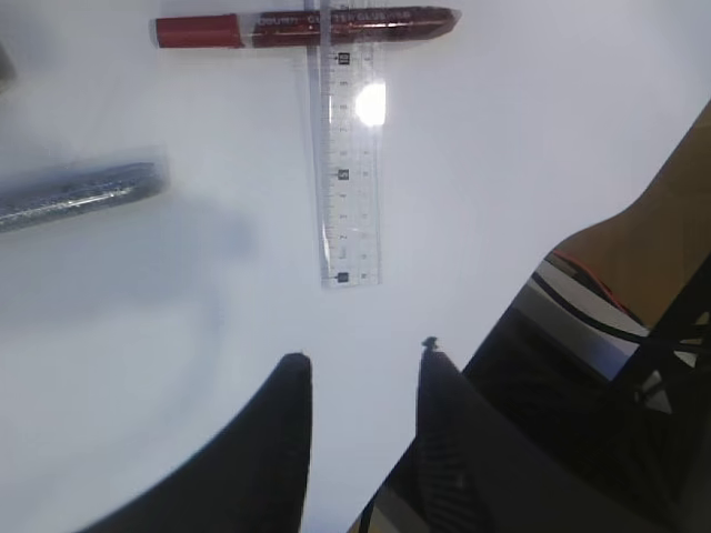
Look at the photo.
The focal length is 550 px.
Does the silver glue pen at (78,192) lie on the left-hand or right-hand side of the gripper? left
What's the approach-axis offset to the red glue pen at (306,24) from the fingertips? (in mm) 146 mm
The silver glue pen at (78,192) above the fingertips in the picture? yes
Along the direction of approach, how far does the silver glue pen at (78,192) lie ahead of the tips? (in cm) 11.3 cm
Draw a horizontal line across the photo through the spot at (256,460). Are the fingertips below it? no
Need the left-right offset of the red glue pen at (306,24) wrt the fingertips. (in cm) left by 2.4 cm
